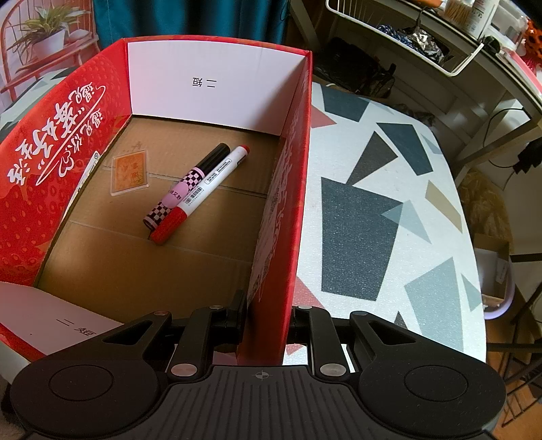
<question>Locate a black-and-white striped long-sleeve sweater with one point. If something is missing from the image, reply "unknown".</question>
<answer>unknown</answer>
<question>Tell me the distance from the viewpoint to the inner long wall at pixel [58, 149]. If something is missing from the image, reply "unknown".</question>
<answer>That's 0.161 m.</answer>
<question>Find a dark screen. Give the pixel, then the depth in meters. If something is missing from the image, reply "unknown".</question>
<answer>unknown</answer>
